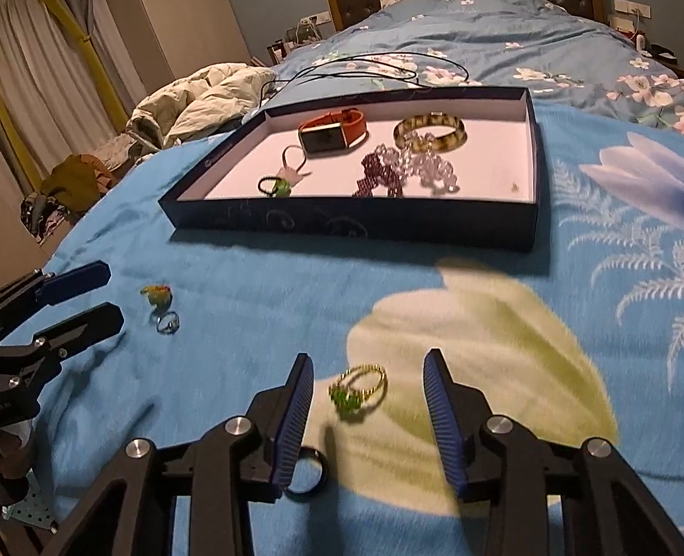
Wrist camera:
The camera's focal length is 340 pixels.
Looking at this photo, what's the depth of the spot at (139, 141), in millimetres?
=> 714 millimetres.
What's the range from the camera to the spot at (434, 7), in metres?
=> 1.337 metres.
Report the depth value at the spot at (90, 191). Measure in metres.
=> 1.587 metres.
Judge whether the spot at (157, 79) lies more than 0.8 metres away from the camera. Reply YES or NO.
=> YES.
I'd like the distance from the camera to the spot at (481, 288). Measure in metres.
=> 0.155 metres.
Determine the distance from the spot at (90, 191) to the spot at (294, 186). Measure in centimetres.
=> 201.3 centimetres.
